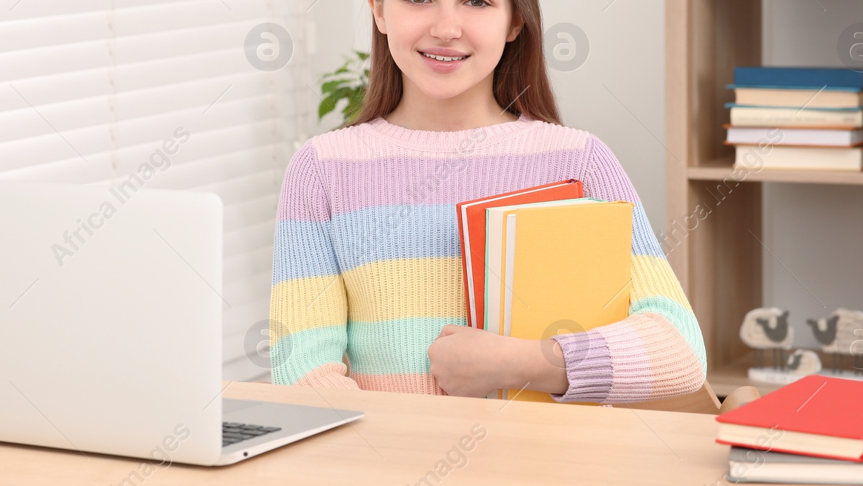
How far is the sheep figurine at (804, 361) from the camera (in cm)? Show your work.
Edges: (785, 364), (822, 364)
Actual size: about 7.4 cm
Size in pixels = 822 - 785 = 37 px
Focal length: about 2530 px
Distance from the camera = focal length * actual size / size in pixels = 2530 * 7.4 / 37 = 506.0 cm
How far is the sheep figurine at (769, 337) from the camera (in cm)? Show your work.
Edges: (766, 307), (766, 367)
Actual size: about 12.3 cm
Size in pixels = 367 - 307 = 60 px
Distance from the camera = focal length * actual size / size in pixels = 2530 * 12.3 / 60 = 518.6 cm
